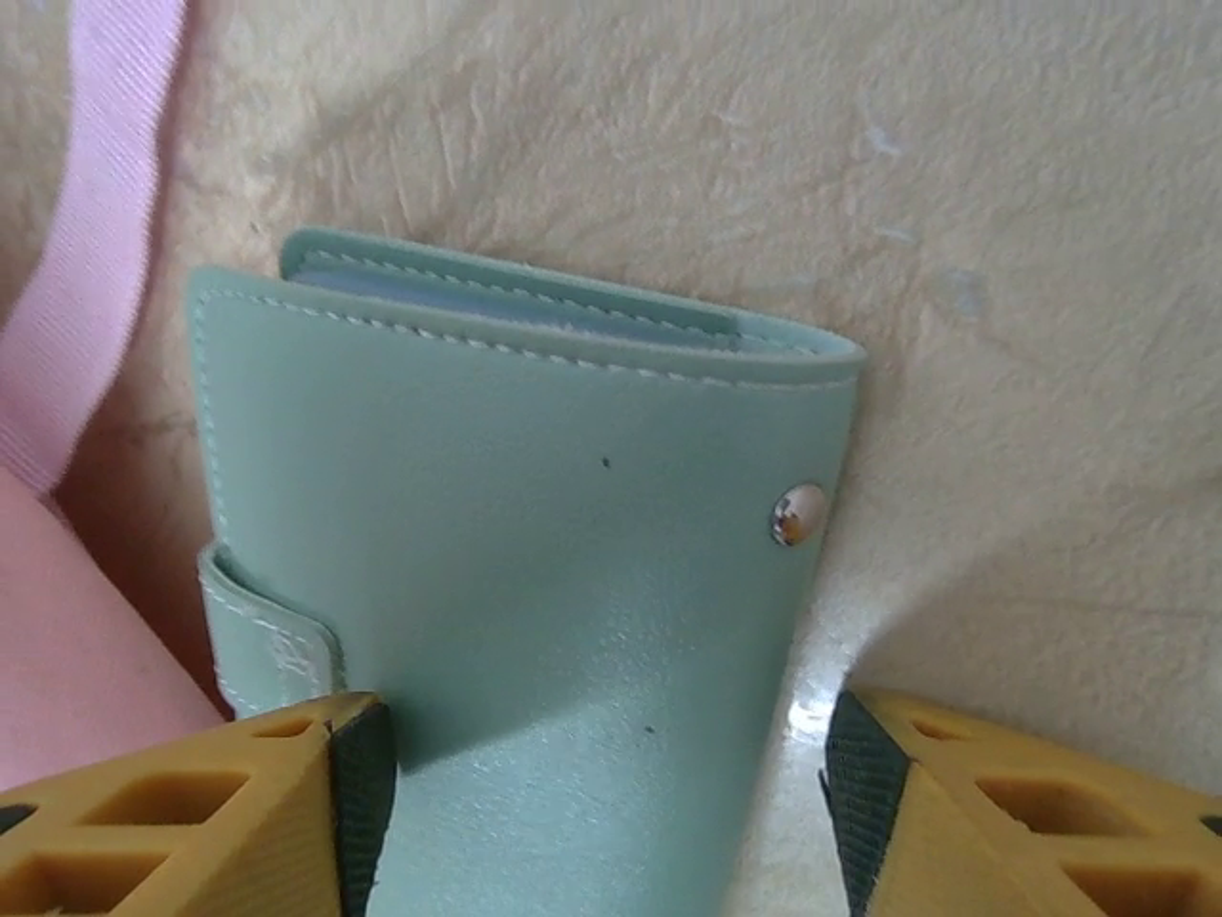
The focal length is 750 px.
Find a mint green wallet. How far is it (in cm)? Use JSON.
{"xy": [516, 554], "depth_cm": 8.4}
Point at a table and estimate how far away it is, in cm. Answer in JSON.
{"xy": [955, 191], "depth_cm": 6.8}
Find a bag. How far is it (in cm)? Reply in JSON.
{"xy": [77, 650], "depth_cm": 12.5}
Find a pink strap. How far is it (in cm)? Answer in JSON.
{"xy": [105, 230], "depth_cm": 13.1}
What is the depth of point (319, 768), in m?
0.073
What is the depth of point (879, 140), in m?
0.070
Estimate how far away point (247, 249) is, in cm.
11.6
